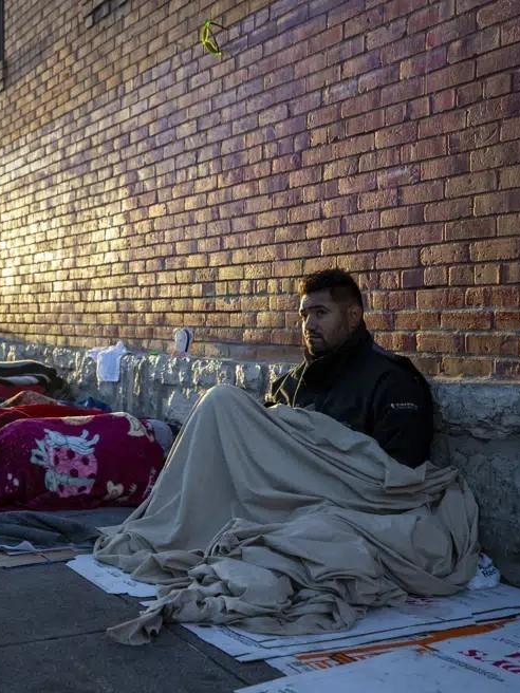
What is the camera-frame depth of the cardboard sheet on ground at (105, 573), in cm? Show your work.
Opposite edges: (71, 559), (150, 598)
Physical size across the view ≈ 34.2 cm
Size in pixels = sqrt((150 - 71)^2 + (598 - 559)^2) = 88 px
Focal length ≈ 910 px
Depth = focal length * physical size / size in pixels = 910 * 34.2 / 88 = 353.7 cm
